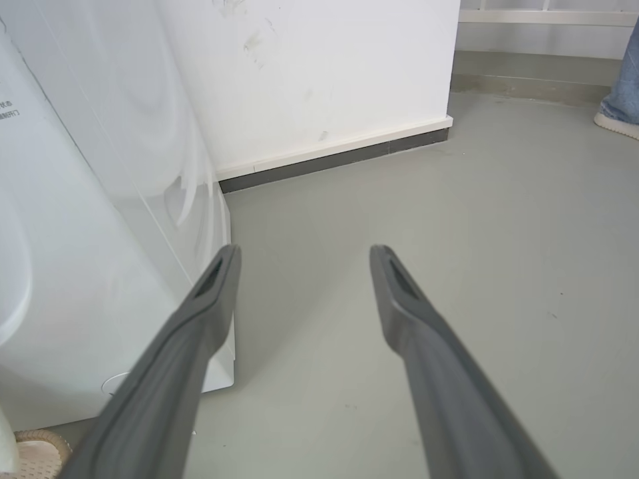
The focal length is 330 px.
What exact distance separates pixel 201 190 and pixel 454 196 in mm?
594

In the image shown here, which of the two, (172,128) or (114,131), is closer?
(114,131)

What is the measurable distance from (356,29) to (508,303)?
2.152ft

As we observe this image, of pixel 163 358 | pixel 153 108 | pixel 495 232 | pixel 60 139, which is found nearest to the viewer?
pixel 163 358

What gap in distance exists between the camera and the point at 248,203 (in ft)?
2.98

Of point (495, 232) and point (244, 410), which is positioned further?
point (495, 232)

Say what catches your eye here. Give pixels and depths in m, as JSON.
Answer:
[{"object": "basket", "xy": [42, 449], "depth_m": 0.369}, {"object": "washer", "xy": [75, 233], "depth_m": 0.265}, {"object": "wall", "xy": [307, 67], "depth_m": 0.774}]

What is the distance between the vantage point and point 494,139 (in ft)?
3.26

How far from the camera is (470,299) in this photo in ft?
2.01

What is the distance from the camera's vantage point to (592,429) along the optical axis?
44.7 centimetres

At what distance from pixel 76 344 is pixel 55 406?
0.17m

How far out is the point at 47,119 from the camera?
0.20 metres

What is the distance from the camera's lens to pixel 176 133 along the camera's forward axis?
1.701ft

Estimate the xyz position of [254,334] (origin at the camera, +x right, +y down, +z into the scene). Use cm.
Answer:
(-12.2, 17.6, 60.6)

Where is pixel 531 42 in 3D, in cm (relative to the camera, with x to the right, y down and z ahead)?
(84.2, -78.4, 132.2)

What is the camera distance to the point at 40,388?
403 mm

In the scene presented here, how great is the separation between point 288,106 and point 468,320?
634 mm

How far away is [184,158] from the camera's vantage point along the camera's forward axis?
0.53 meters
